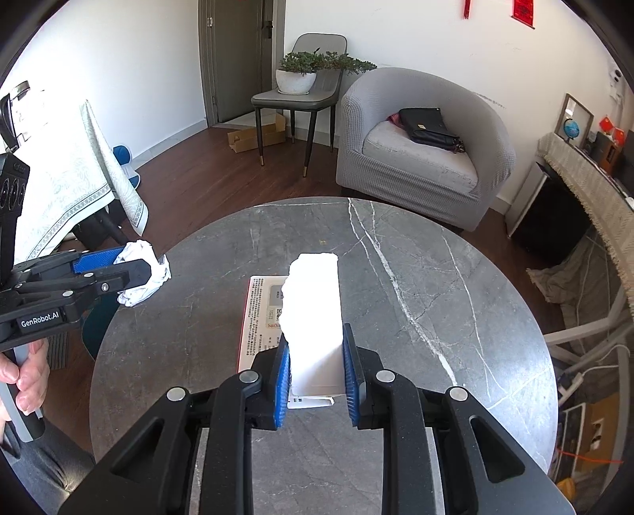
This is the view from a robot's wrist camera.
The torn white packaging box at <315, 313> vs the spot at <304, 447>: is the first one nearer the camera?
Yes.
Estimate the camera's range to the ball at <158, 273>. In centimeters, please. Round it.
15 centimeters.
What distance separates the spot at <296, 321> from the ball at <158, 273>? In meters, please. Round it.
0.12 meters.
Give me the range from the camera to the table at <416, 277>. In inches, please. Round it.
9 inches.
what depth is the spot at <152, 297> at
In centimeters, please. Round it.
20 centimeters.
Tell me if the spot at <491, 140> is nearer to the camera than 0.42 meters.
No.
